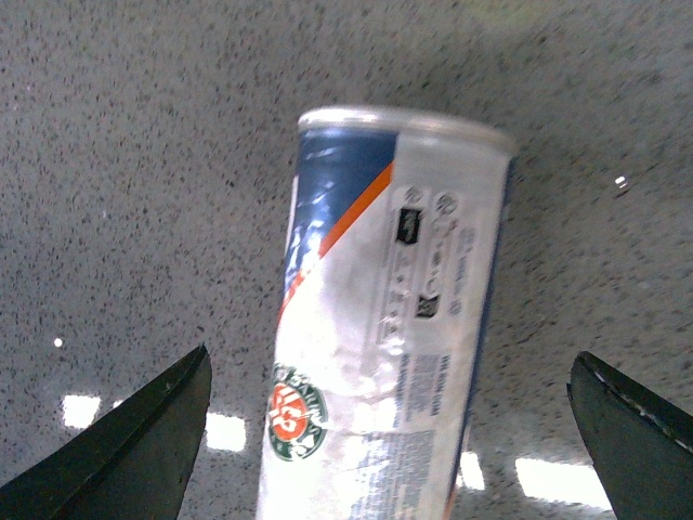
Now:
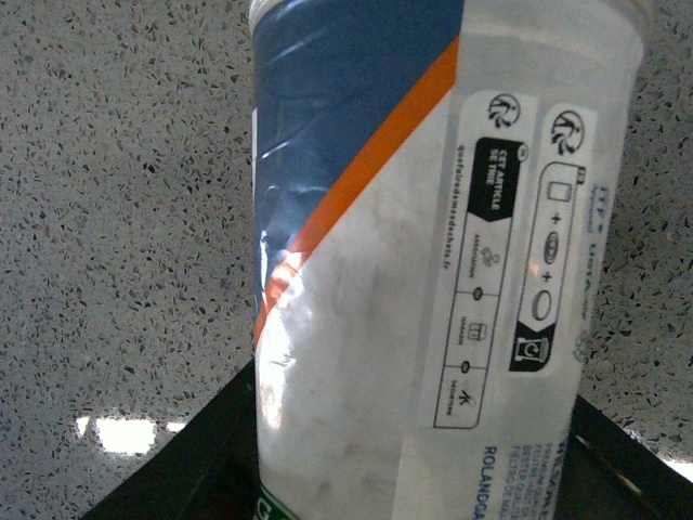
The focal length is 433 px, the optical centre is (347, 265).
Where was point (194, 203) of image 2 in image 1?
[261, 212]
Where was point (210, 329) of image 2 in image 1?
[265, 303]
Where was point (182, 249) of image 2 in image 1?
[249, 244]
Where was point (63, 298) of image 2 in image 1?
[154, 272]
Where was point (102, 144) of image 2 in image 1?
[196, 164]
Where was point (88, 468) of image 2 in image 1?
hidden
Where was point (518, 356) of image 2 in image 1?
moved
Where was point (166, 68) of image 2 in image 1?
[249, 115]
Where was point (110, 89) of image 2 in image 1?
[206, 125]
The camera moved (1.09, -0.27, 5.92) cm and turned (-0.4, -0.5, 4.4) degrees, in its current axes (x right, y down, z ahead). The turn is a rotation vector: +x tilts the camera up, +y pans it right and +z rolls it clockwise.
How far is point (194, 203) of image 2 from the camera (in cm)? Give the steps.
Match in image 1: (261, 212)
Lens distortion: small
Corrected for the turn = (261, 212) rotated by (0.4, 0.5, -4.4) degrees = (261, 216)
Disparity in x = 261 − 194 = 67 px
Pixels from centre = 261 − 347 = -86 px
Depth = (focal length × move right − pixels from centre × move ahead) / disparity = (433 × 1.09 − (-86) × 5.92) / 67 = (471.97 − (-509.12)) / 67 = 981.09 / 67 = 14.6 cm
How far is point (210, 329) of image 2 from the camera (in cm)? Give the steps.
Match in image 1: (265, 303)
Lens distortion: small
Corrected for the turn = (265, 303) rotated by (0.4, 0.5, -4.4) degrees = (272, 306)
Disparity in x = 272 − 210 = 62 px
Pixels from centre = 272 − 347 = -75 px
Depth = (focal length × move right − pixels from centre × move ahead) / disparity = (433 × 1.09 − (-75) × 5.92) / 62 = (471.97 − (-444)) / 62 = 915.97 / 62 = 14.8 cm
